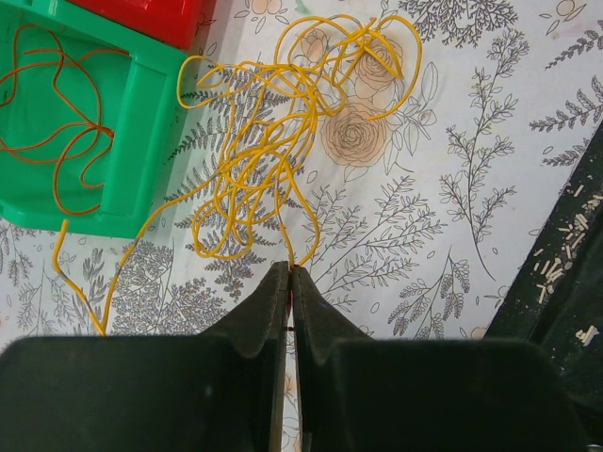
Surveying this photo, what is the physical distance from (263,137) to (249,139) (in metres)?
0.011

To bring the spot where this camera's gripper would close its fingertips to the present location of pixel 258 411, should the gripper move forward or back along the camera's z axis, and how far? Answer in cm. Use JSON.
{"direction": "back", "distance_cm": 9.2}

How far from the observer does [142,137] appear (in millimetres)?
219

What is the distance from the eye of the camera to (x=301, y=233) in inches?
9.30

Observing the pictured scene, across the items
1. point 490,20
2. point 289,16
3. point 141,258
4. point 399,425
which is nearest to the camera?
point 399,425

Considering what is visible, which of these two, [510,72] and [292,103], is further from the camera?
[292,103]

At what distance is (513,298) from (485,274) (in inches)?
1.22

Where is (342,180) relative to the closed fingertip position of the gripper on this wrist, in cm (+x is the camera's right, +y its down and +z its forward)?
(3.1, -4.8, 7.4)

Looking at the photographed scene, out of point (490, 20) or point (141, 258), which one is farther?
point (141, 258)

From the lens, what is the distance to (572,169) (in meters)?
0.186

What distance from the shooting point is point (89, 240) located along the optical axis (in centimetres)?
29.3

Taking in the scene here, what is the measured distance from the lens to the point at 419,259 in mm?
216

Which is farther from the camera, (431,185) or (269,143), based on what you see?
(269,143)

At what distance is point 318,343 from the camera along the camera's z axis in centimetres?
7.2

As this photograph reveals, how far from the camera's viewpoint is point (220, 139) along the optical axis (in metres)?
0.244

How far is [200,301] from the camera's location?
0.268 meters

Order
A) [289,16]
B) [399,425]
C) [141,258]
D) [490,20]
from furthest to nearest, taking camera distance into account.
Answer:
[141,258]
[289,16]
[490,20]
[399,425]

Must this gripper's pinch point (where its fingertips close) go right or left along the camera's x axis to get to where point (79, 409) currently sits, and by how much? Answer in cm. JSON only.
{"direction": "left", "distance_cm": 1.6}

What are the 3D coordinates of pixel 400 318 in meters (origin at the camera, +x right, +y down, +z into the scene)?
(0.065, 0.054, 0.224)

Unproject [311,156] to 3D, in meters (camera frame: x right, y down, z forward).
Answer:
(0.011, -0.045, 0.227)

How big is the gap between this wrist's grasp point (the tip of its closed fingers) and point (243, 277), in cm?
11.1

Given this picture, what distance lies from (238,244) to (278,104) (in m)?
0.095

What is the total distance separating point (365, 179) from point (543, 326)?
0.434 feet

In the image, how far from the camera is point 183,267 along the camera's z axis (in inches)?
10.56

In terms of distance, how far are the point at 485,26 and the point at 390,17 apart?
0.049 metres

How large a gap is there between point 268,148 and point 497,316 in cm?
17.3

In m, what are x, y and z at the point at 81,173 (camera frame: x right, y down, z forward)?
(-0.157, -0.041, 0.271)
